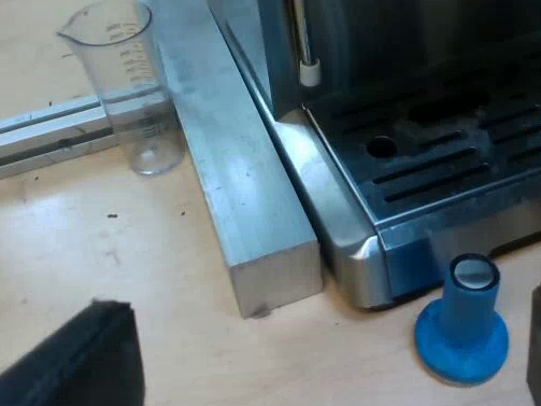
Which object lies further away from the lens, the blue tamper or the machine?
machine
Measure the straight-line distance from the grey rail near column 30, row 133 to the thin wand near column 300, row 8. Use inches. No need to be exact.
9
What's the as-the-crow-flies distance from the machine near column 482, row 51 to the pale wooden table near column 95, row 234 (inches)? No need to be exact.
11
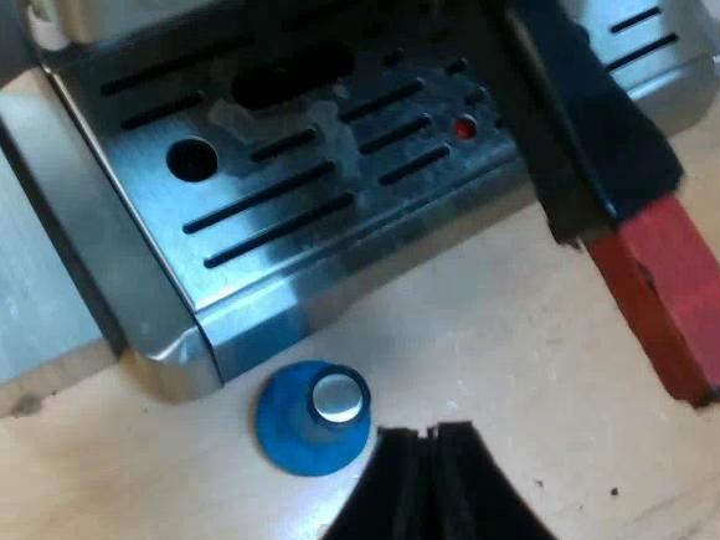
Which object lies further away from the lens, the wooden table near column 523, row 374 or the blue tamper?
wooden table
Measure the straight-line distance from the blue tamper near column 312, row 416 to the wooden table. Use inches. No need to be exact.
5
